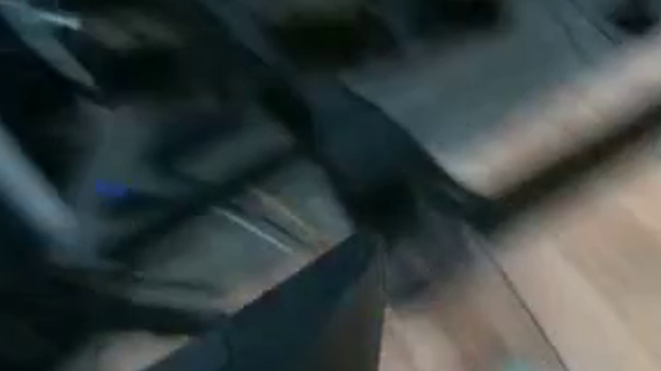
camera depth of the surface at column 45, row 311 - 26.2 inches.
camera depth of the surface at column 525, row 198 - 27.9 inches.
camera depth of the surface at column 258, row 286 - 33.4 inches.
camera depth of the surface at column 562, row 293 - 23.5 inches.
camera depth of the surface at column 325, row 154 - 25.9 inches.
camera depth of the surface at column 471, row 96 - 112.4 inches.
